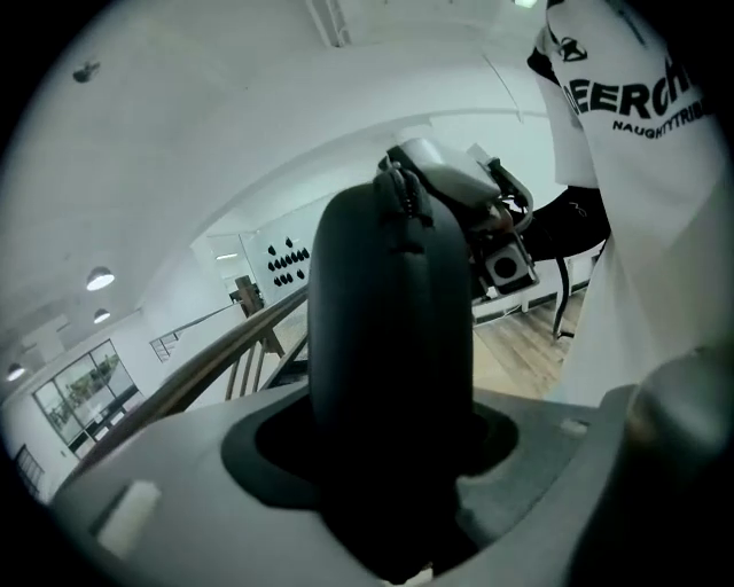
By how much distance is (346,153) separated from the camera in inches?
106.81

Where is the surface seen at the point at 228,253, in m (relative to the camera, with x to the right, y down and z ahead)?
(-3.051, -0.926, 3.103)

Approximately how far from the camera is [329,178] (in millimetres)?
2924

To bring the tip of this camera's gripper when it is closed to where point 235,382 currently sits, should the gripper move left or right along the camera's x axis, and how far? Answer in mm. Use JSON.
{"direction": "left", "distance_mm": 1498}

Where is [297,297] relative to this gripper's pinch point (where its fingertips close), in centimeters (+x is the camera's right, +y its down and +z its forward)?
(-35.2, -4.8, 68.5)

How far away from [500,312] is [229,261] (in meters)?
5.00

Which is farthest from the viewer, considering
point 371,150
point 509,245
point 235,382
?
point 371,150

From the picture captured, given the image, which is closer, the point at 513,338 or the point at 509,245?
the point at 509,245

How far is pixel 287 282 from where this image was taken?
12.557 feet

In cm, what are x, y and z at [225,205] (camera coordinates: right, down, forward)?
(-167.3, -105.8, 153.1)

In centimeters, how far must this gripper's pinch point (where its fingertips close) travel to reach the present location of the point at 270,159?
210.3

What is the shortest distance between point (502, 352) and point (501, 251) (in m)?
1.57

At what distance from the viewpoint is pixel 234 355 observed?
40.9 cm

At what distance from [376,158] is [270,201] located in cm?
234.8

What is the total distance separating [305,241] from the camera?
138.19 inches

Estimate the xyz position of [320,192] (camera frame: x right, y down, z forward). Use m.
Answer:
(-0.958, -2.063, 3.042)

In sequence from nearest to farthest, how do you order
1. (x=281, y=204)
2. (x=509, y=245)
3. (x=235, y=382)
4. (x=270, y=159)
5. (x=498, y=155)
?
1. (x=509, y=245)
2. (x=498, y=155)
3. (x=270, y=159)
4. (x=235, y=382)
5. (x=281, y=204)

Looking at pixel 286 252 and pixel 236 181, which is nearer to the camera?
pixel 236 181

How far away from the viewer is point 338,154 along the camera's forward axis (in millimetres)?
2720

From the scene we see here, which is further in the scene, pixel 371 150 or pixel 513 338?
pixel 371 150

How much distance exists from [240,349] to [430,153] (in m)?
0.60

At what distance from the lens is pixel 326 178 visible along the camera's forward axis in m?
2.93

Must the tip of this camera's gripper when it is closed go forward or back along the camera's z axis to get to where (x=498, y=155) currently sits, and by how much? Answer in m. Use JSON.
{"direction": "forward", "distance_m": 1.014}

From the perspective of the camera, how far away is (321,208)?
3.27 meters

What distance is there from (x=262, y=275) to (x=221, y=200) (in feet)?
7.76

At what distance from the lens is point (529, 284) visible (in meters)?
0.11

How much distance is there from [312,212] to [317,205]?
0.566 ft
